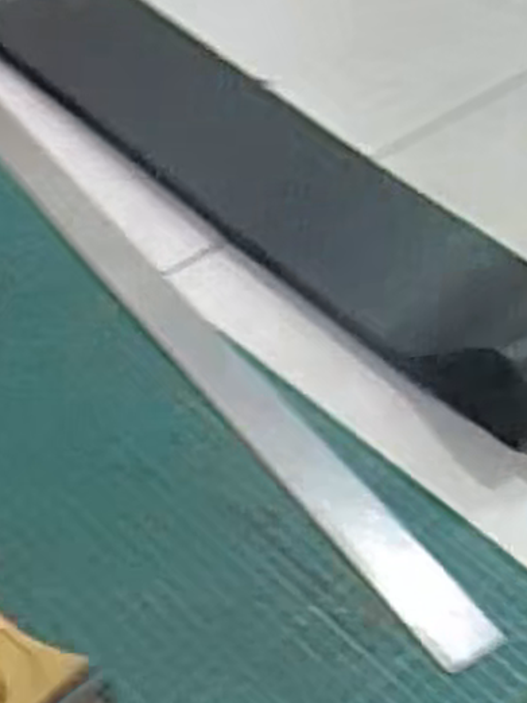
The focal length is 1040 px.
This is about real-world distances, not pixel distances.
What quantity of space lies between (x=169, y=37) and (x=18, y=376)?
41.4 cm

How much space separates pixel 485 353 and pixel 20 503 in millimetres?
276

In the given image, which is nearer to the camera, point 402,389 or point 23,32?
point 402,389

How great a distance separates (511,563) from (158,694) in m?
0.210

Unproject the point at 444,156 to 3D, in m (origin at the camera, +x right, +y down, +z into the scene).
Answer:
(0.152, -0.163, 0.888)

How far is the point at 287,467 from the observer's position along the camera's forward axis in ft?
1.975

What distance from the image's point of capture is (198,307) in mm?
705

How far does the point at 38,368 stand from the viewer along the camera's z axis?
0.647 meters

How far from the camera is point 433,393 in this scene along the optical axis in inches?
25.11

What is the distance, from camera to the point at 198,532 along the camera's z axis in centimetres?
55.6

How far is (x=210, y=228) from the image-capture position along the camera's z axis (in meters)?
0.771

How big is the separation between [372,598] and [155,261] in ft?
1.008

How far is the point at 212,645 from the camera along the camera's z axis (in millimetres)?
504

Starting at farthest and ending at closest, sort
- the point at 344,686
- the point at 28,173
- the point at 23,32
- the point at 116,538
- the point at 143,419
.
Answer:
the point at 23,32 > the point at 28,173 > the point at 143,419 > the point at 116,538 > the point at 344,686

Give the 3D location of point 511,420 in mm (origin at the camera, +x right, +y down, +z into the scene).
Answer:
(148, 42, 617)

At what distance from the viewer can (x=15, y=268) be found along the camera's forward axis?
0.705m

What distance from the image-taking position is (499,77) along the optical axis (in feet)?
3.375

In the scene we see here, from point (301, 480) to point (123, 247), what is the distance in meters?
0.241

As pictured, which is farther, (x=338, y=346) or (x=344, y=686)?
(x=338, y=346)

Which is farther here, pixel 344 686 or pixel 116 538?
pixel 116 538

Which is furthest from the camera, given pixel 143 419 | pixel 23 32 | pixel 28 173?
pixel 23 32

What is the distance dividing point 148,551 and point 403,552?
0.455 ft

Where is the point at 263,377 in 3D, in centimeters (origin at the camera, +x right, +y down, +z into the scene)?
(0.0, 1.7, 65.8)
